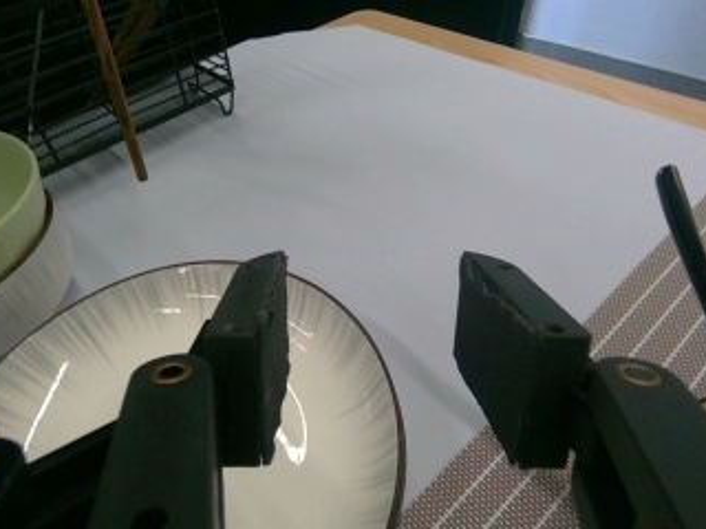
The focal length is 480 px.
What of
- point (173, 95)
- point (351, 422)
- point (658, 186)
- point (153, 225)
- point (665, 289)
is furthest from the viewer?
point (173, 95)

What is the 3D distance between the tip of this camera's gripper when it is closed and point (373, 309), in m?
0.15

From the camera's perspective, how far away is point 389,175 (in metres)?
0.34

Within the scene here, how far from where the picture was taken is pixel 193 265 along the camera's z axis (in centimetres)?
23.7

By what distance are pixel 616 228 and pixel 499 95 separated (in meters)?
0.17

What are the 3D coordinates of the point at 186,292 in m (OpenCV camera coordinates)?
(-0.085, 0.014, 0.239)

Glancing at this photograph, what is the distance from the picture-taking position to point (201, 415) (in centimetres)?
6.0

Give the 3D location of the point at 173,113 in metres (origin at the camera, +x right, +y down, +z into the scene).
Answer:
(-0.145, -0.122, 0.378)

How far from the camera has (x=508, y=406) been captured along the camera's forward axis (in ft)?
0.26

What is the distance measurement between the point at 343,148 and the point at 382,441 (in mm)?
250

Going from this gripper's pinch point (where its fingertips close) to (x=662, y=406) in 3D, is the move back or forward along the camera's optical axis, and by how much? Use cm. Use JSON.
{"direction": "back", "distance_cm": 5.1}

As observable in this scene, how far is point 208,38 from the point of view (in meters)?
0.38

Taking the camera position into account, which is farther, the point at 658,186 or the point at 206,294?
the point at 206,294

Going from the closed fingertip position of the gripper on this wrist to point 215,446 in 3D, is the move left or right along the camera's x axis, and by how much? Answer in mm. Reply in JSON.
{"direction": "left", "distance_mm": 20}

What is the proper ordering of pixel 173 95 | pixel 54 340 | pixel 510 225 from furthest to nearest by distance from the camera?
pixel 173 95
pixel 510 225
pixel 54 340

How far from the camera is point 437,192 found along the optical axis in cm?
32.6

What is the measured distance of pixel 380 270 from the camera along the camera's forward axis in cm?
28.1

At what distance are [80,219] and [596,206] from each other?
1.151 ft

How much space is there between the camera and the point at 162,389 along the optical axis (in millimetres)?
64

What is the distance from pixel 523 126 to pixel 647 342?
0.20m

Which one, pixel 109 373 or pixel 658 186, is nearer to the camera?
pixel 658 186

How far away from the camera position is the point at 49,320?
0.713 ft

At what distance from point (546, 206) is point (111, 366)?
0.27 meters

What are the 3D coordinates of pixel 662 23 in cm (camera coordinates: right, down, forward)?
(94.1, -73.6, 148.8)

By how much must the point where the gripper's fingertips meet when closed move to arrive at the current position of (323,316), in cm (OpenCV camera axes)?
(-1.7, 1.7, 10.5)

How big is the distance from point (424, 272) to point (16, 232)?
0.21m

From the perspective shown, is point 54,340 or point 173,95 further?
point 173,95
